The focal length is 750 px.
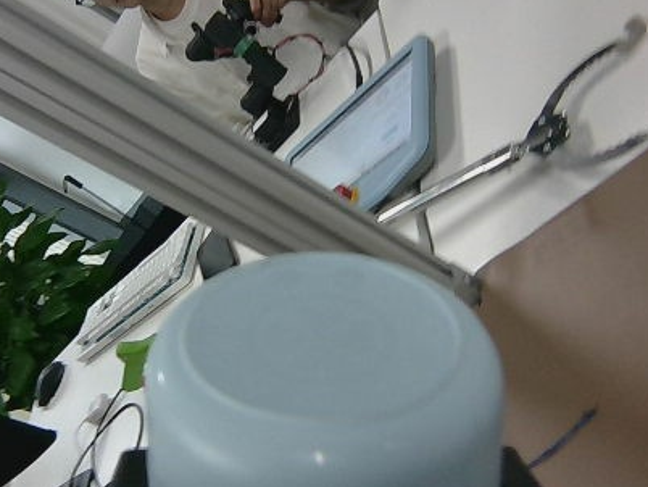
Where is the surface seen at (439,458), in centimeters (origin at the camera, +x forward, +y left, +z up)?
(10.6, -1.6, -3.0)

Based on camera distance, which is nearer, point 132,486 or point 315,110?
point 132,486

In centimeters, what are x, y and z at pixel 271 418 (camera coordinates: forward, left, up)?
(10.6, 0.7, -2.5)

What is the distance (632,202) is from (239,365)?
452 millimetres

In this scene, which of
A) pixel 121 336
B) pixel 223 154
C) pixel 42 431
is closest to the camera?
pixel 223 154

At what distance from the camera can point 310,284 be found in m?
0.131

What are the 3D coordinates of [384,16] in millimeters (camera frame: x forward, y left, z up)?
(1119, -90, 339)

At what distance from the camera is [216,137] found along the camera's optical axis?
470mm

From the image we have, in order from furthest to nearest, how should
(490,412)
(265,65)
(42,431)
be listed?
(265,65) → (42,431) → (490,412)

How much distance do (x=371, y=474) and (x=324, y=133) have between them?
3.120ft

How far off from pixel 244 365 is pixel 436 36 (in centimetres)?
91.7

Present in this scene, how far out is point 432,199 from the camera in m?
0.765

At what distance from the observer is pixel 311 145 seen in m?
1.054

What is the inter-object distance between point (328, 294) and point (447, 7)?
3.033 ft

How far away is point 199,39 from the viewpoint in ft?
3.810

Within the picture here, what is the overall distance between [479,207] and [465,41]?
0.260m

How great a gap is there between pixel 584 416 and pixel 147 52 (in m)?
1.313

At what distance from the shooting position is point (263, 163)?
48.9 cm

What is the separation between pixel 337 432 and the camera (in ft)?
0.342

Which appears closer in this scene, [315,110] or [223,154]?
[223,154]

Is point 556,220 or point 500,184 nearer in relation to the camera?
point 556,220

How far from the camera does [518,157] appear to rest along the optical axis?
2.318 ft

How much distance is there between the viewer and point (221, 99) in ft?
5.142
